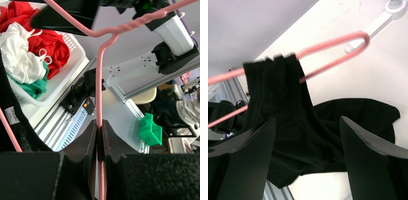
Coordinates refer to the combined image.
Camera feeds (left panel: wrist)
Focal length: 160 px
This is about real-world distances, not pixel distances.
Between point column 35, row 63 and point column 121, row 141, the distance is 40 cm.
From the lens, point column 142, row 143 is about 93 cm away.
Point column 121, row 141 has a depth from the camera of 9 cm.
